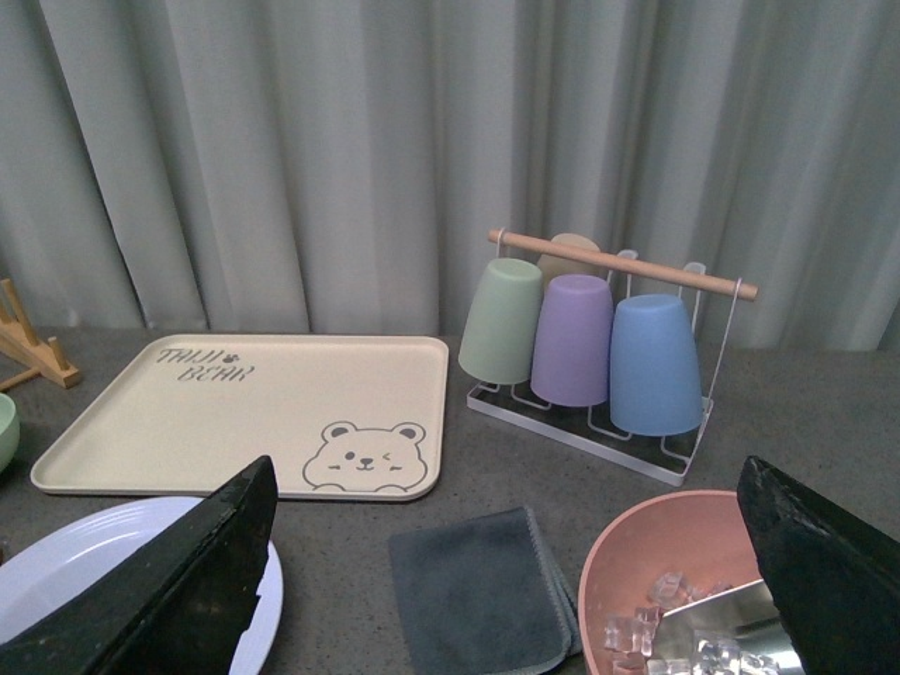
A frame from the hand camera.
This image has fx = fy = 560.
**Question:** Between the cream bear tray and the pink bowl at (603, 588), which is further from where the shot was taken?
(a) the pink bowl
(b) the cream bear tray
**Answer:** b

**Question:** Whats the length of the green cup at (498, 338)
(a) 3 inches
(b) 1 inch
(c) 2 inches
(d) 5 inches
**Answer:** d

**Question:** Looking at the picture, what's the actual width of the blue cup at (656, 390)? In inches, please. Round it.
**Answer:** 3 inches.

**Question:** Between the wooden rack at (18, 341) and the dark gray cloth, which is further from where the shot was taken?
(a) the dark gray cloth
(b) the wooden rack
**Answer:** b

